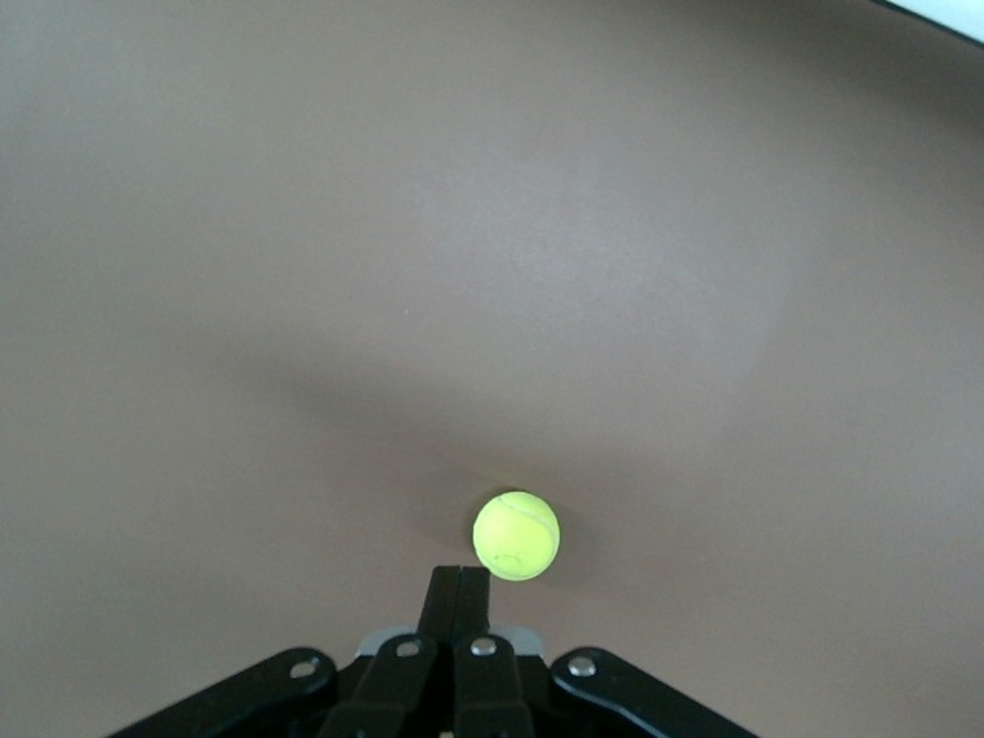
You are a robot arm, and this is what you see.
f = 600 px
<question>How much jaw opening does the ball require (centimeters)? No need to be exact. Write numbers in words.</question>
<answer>seven centimetres</answer>
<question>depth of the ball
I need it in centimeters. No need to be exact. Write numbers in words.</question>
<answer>forty-four centimetres</answer>
